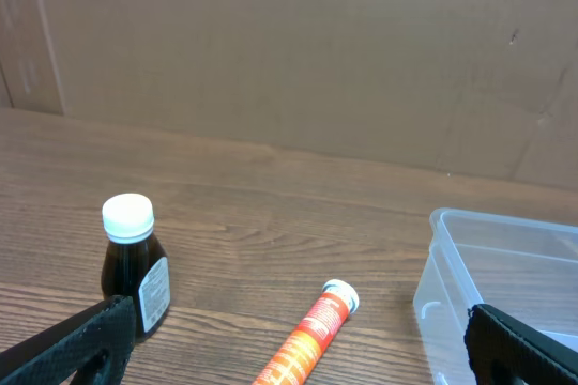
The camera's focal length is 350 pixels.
Operator: If the white cap near 128,210 is the target, is a leftward correction in the camera view the wrong move?
Robot: no
Operator: Which side of the image, right or left, is nearer to the white cap near 128,210?
Robot: left
